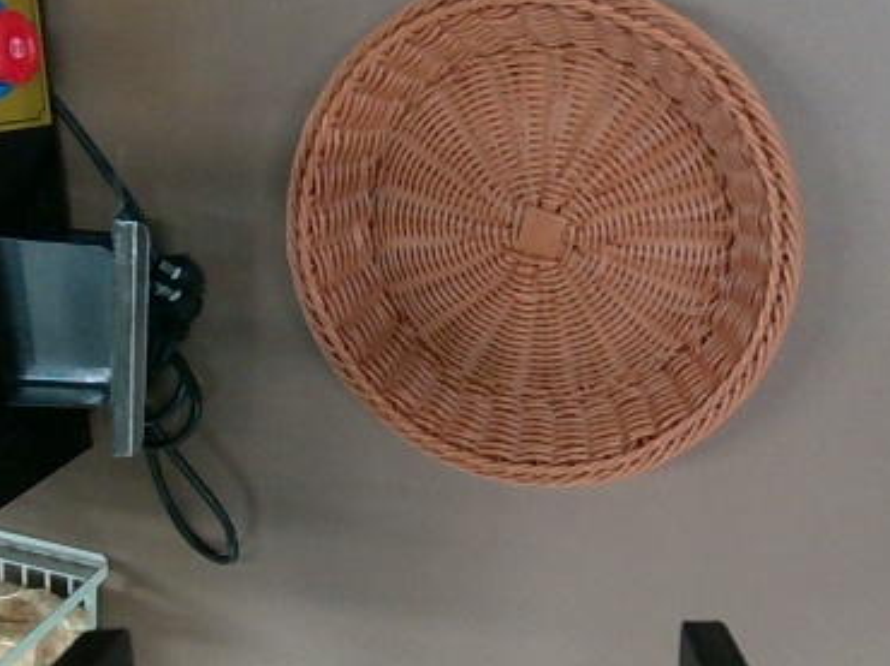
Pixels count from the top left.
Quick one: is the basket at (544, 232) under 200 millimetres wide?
Nope
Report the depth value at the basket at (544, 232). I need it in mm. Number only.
558
